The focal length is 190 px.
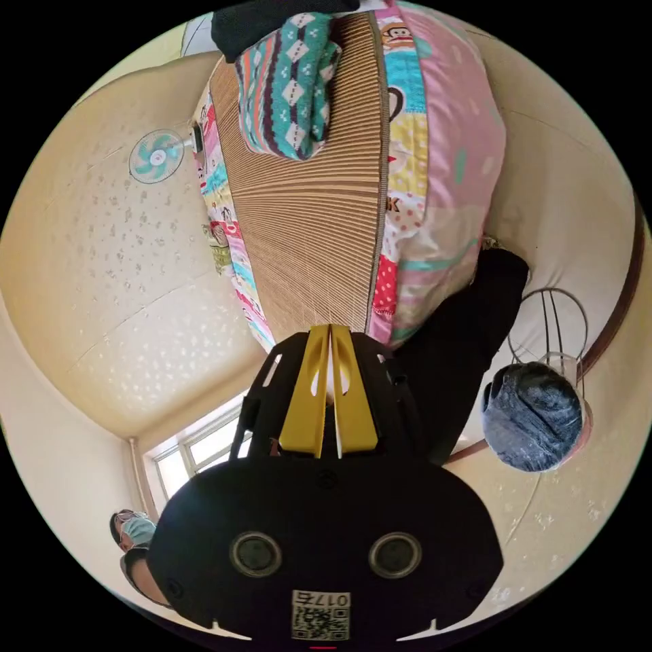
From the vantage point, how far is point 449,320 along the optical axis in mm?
300

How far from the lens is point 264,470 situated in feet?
0.15

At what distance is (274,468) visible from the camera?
0.05 metres

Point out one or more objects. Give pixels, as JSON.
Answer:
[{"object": "patterned knit", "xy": [289, 88]}, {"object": "wall fan", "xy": [155, 155]}]
